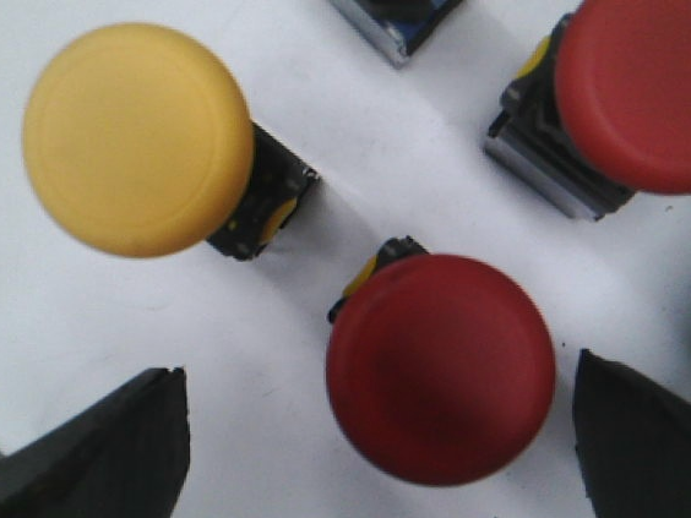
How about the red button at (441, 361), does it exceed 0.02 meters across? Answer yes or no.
Yes.

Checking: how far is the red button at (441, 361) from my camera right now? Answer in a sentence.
Along the camera's viewing axis, the red button at (441, 361) is 0.098 meters out.

